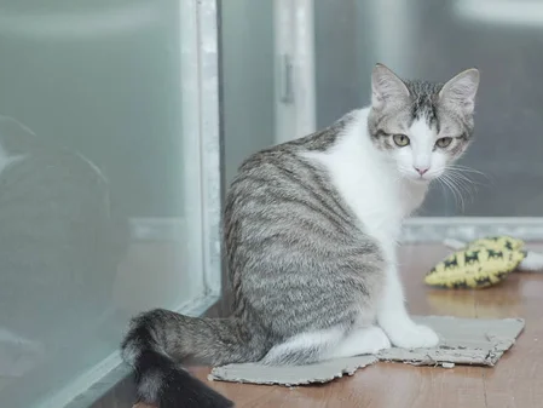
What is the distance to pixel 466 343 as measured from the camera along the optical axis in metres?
1.94

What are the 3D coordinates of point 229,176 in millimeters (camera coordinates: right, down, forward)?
(-126, -83, 2453)

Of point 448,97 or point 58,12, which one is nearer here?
point 58,12

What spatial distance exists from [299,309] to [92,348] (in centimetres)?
43

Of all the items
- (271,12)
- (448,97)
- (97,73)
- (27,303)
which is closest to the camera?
(27,303)

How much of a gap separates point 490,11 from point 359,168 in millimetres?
1971

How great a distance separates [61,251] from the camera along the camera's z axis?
4.75ft

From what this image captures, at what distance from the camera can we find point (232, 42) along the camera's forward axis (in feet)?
8.31

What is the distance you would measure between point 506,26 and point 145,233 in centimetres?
227

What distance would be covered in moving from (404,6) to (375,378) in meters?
2.32

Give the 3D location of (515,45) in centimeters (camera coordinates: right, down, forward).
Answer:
(107, -70, 357)

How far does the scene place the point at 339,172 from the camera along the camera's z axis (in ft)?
6.36

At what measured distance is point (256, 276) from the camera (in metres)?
1.79

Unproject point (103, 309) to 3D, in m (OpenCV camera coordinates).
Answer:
(-0.34, 0.21, 1.69)

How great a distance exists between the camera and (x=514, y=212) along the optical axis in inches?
142

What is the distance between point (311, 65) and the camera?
3.74 meters

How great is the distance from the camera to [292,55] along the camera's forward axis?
3.69 m

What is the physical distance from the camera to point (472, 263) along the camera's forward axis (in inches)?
103

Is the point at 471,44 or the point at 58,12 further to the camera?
the point at 471,44

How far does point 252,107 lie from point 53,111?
151 cm

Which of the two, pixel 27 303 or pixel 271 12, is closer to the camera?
pixel 27 303

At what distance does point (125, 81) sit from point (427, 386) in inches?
35.9

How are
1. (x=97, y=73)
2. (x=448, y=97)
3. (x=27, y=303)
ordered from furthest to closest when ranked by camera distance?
(x=448, y=97) → (x=97, y=73) → (x=27, y=303)
